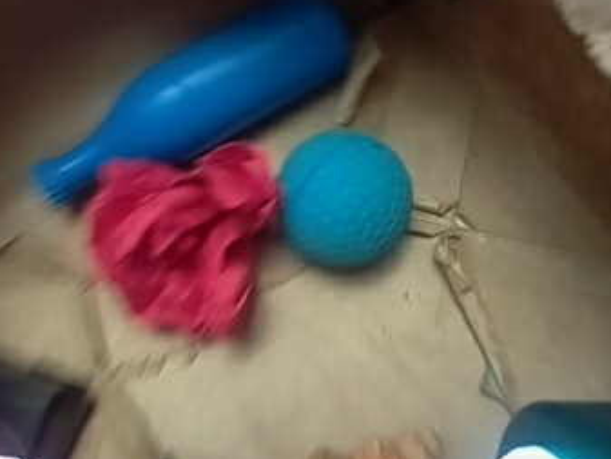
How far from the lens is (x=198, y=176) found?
0.160 meters

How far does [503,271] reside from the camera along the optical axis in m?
0.190

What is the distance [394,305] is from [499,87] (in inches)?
3.23

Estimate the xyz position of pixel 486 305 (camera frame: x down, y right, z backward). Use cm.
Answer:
(2.3, 5.5, -18.7)

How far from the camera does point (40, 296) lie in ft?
0.619

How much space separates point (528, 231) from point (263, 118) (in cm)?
9.4

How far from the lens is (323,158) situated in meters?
0.172

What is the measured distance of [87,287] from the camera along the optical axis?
19.0 centimetres

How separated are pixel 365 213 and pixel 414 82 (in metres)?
0.064

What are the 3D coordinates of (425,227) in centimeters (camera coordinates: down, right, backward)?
(-0.1, 3.8, -19.5)

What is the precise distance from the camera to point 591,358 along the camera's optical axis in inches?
7.11

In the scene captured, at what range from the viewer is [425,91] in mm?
208

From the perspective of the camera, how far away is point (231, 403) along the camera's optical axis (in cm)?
18.0

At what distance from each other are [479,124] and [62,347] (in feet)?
0.509

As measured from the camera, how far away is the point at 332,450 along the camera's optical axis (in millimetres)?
175

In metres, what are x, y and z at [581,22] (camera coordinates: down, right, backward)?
(-0.038, 0.051, -0.113)

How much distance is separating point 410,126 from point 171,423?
124mm
